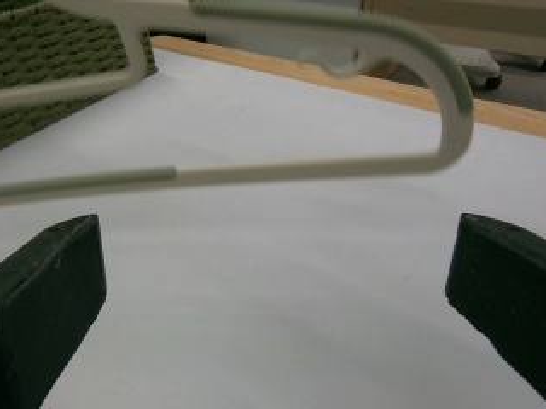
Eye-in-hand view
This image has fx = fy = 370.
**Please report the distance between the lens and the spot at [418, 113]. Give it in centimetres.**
approximately 39.8 centimetres

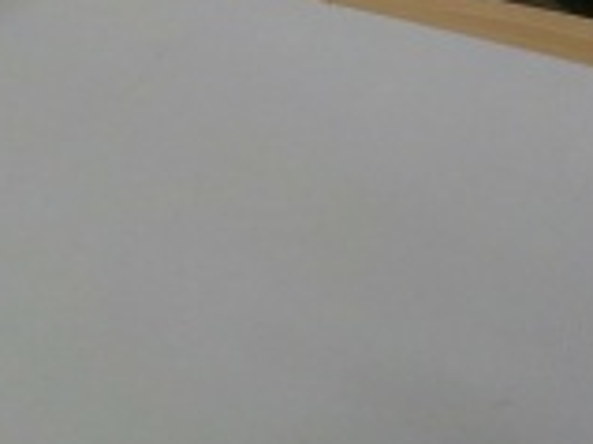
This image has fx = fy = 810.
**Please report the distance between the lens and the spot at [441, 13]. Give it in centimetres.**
approximately 51.0 centimetres

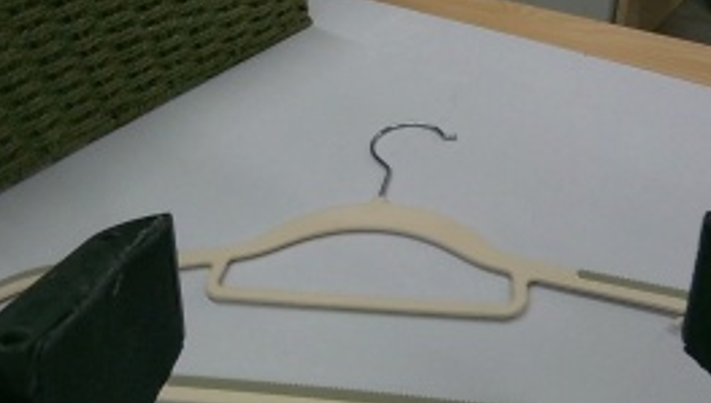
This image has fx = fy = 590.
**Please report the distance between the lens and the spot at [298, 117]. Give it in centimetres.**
approximately 39.9 centimetres

